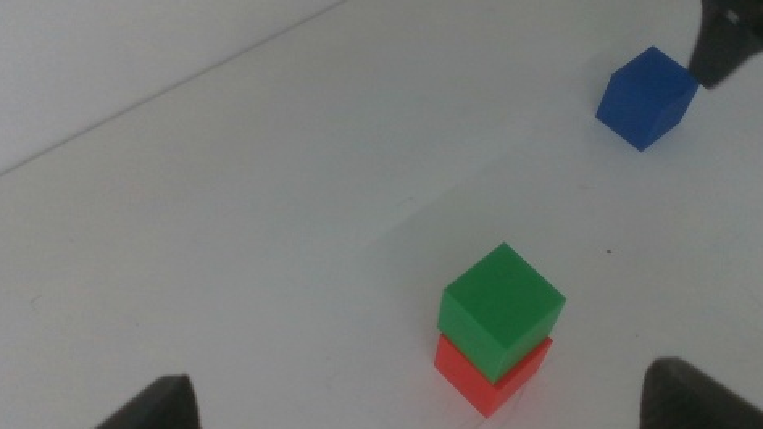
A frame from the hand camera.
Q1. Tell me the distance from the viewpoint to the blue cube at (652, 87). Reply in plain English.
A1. In camera coordinates, the blue cube at (652, 87) has a depth of 22.7in.

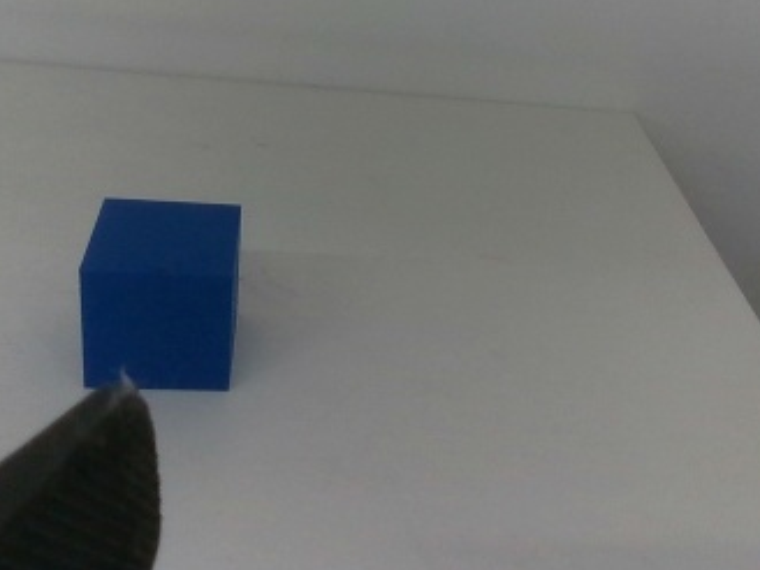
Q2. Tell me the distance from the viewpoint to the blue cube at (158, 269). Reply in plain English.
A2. In camera coordinates, the blue cube at (158, 269) has a depth of 14.2in.

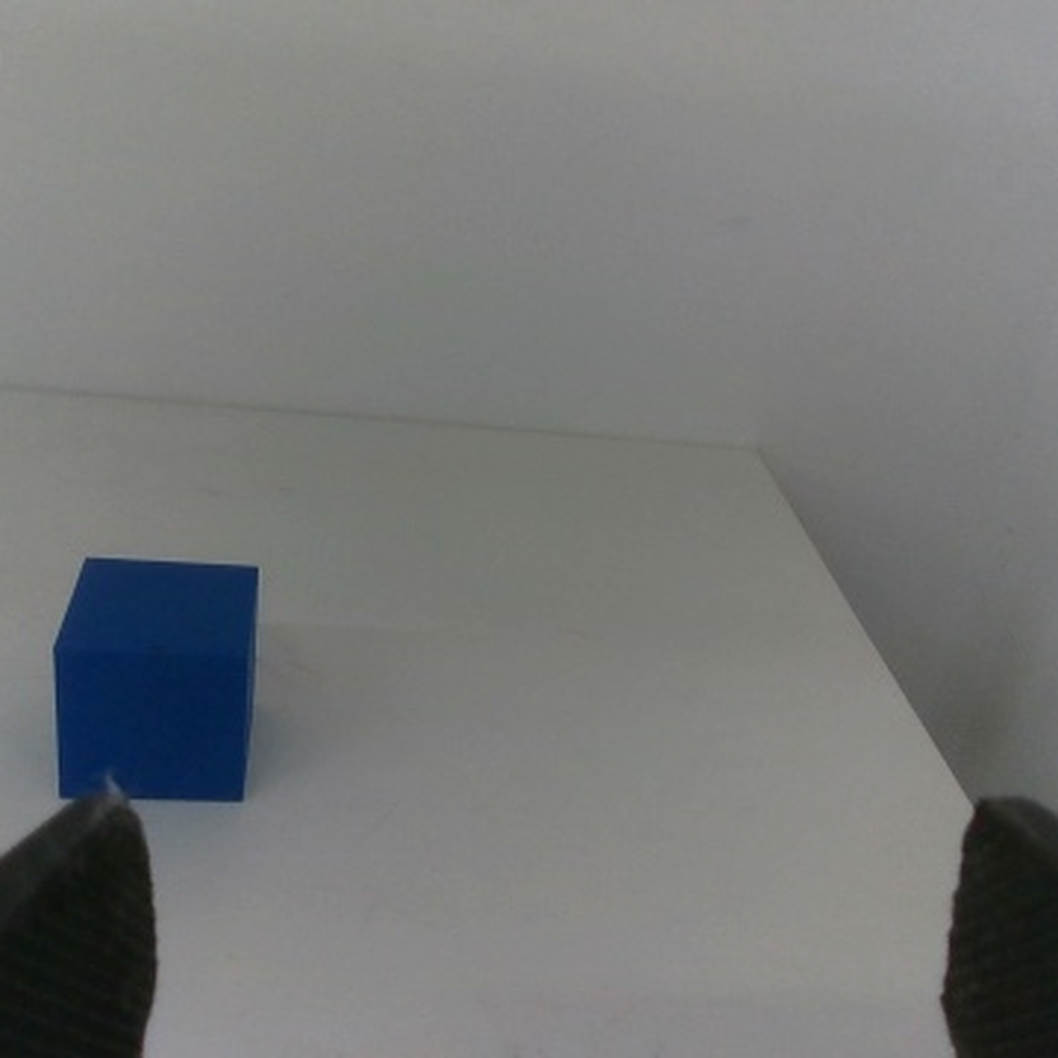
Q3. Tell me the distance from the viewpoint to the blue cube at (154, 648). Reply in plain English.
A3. In camera coordinates, the blue cube at (154, 648) has a depth of 14.3in.

